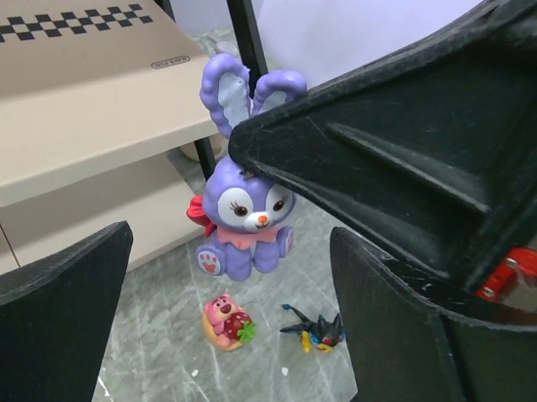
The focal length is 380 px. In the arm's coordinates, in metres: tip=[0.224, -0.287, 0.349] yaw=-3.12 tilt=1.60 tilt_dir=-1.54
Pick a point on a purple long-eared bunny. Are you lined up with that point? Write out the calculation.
Purple long-eared bunny: pixel (244, 209)
Going straight down, the gripper lands at: (228, 233)
Error right in the image ≈ 0.001 m
Error up in the image ≈ -0.001 m
Image right, in the arm's axes = (cos(yaw), sin(yaw)) = (cos(-3.12), sin(-3.12)) = (-1.000, -0.022)
Image up, in the arm's axes = (-sin(yaw), cos(yaw)) = (0.022, -1.000)
Move = error right * image right + error up * image up = 0.001 * (-1.000, -0.022) + (-0.001) * (0.022, -1.000) = (-0.001, 0.001) m
Target = tip + move = (0.224, -0.287) + (-0.001, 0.001) = (0.223, -0.286) m
Distance to move = sqrt((-0.001)^2 + 0.001^2) = 0.001 m
Lined up (within 0.02 m)? 0.001 < 0.02, so yes
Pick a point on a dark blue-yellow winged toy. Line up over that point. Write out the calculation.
Dark blue-yellow winged toy: pixel (322, 335)
Going straight down, the gripper lands at: (228, 233)
Error right in the image ≈ 0.177 m
Error up in the image ≈ 0.076 m, after correcting for the viewing angle (in raw pixels, the point is below the landing spot)
Image right, in the arm's axes = (cos(yaw), sin(yaw)) = (cos(-3.12), sin(-3.12)) = (-1.000, -0.022)
Image up, in the arm's axes = (-sin(yaw), cos(yaw)) = (0.022, -1.000)
Move = error right * image right + error up * image up = 0.177 * (-1.000, -0.022) + 0.076 * (0.022, -1.000) = (-0.175, -0.080) m
Target = tip + move = (0.224, -0.287) + (-0.175, -0.080) = (0.049, -0.367) m
Distance to move = sqrt((-0.175)^2 + (-0.080)^2) = 0.192 m
Already lined up (within 0.02 m)? 0.192 >= 0.02, so no
